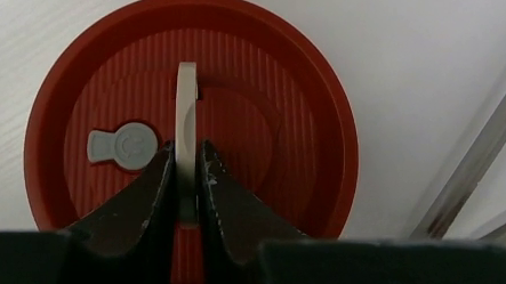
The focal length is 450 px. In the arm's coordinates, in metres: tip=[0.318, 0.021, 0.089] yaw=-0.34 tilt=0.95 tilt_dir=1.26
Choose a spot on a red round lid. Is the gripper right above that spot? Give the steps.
Red round lid: pixel (273, 111)
Going straight down, the gripper lands at: (185, 153)
Error right in the image ≈ 0.032 m
Error up in the image ≈ 0.015 m
Image right, in the arm's axes = (cos(yaw), sin(yaw)) = (cos(-0.34), sin(-0.34)) = (0.943, -0.333)
Image up, in the arm's axes = (-sin(yaw), cos(yaw)) = (0.333, 0.943)
Move = error right · image right + error up · image up = 0.032 · (0.943, -0.333) + 0.015 · (0.333, 0.943) = (0.035, 0.003) m
Target = tip + move = (0.318, 0.021) + (0.035, 0.003) = (0.353, 0.024) m
Distance to move = √(0.035² + 0.003²) = 0.035 m
Lined up (within 0.02 m)? 0.035 ≥ 0.02, so no
